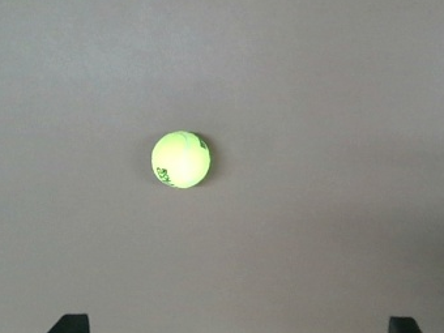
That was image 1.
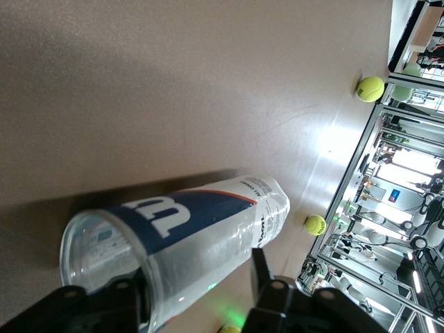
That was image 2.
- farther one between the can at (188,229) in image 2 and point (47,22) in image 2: can at (188,229) in image 2
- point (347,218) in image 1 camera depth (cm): 63.1
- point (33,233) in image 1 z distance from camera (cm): 68.2
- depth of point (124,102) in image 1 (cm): 64.1
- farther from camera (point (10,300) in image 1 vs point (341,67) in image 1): point (10,300) in image 1
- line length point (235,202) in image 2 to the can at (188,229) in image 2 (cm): 6.0
